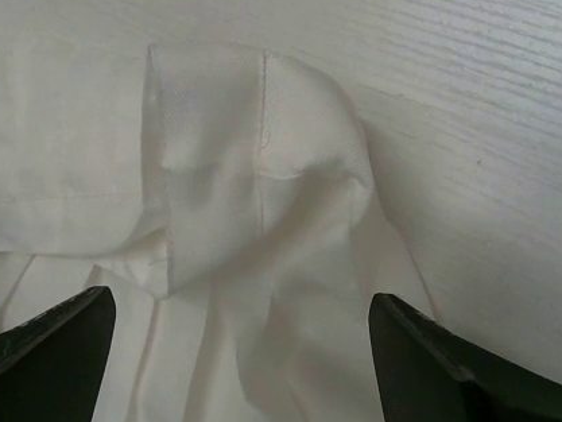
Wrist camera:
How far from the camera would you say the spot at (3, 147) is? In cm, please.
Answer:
32.5 centimeters or so.
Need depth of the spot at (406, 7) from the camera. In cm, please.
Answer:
Roughly 22.6 centimeters.
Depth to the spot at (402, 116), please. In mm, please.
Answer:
The depth is 228 millimeters.
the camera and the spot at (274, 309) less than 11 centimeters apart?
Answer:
No.
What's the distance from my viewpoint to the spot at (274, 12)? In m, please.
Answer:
0.252 meters from the camera.
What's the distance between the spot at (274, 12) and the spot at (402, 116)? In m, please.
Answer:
About 0.079 meters apart.
